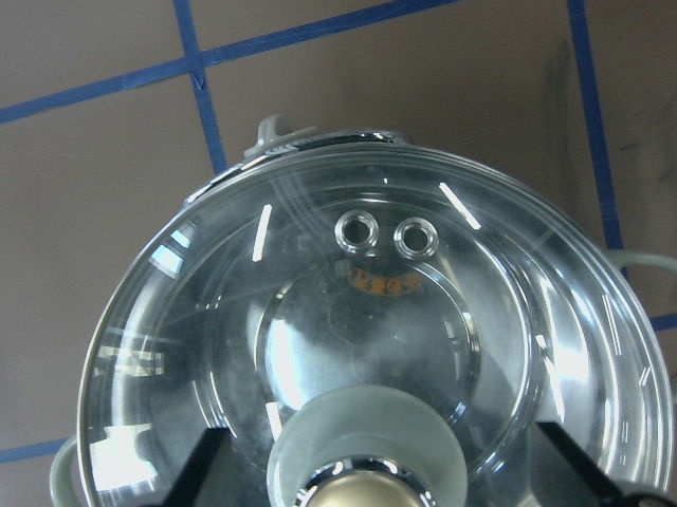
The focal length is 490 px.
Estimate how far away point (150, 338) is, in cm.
21.3
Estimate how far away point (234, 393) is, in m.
0.262
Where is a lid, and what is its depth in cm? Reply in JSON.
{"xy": [261, 330], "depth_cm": 25.9}
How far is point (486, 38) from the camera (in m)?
0.306
